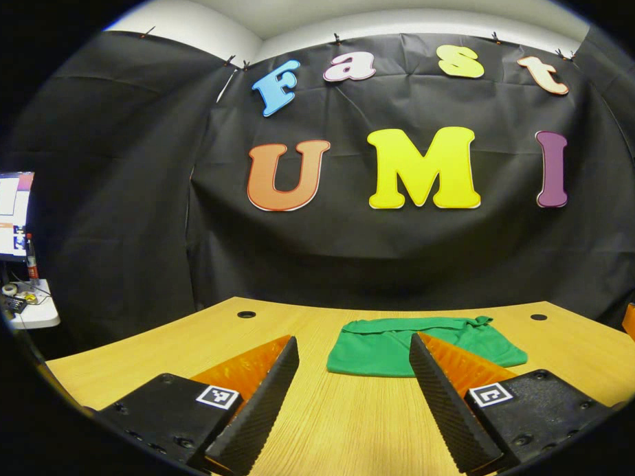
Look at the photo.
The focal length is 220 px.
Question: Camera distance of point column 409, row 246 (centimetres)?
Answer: It's roughly 59.5 centimetres from the lens.

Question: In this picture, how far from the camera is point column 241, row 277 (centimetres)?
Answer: Looks like 76.3 centimetres.

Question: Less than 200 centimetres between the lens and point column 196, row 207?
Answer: yes

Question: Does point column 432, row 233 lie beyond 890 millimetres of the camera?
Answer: no

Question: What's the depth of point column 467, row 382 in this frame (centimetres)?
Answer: About 5.5 centimetres.

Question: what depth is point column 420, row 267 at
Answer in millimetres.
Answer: It's about 592 millimetres away.

